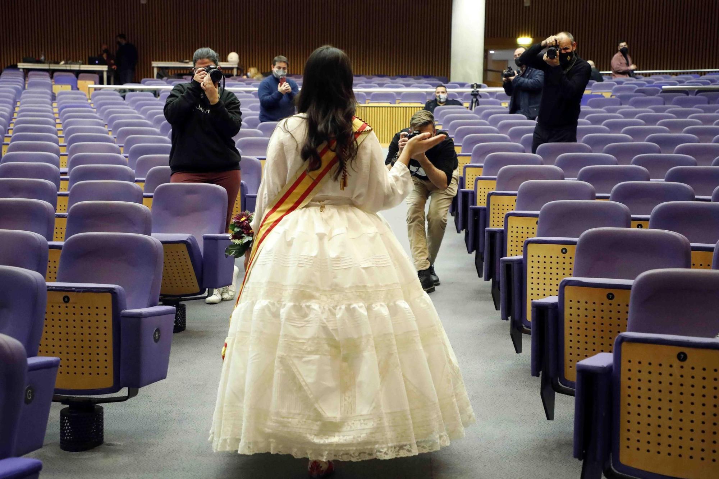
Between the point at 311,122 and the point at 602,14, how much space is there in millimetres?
19953

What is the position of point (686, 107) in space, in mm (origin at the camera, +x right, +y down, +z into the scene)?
(4342, -1746, 10227)

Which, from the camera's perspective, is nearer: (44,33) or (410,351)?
(410,351)

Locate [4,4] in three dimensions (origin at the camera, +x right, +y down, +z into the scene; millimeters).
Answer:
(-9194, -6095, 19984)

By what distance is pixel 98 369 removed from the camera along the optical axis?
2797 mm

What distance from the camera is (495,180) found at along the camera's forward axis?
5.82 metres

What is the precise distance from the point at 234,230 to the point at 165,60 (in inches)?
752

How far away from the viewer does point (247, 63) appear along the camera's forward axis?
68.5 feet

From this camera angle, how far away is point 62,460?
9.02ft

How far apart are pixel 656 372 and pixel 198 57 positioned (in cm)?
334

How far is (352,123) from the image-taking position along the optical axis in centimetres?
252

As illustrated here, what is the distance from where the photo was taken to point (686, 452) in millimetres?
2090

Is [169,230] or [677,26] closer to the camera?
[169,230]

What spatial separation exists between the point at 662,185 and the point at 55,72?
16113 millimetres

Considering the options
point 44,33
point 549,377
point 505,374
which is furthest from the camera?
point 44,33

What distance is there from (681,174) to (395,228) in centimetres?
272

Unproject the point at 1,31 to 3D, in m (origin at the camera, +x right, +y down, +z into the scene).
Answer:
(-9.30, -5.40, 20.05)

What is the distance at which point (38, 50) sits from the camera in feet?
66.4

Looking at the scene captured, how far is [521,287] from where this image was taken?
362 centimetres

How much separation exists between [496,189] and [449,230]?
6.27 ft

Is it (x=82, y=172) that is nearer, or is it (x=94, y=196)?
(x=94, y=196)

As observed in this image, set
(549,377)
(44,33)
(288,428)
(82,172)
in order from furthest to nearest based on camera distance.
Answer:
(44,33) → (82,172) → (549,377) → (288,428)

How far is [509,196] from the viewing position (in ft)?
16.6
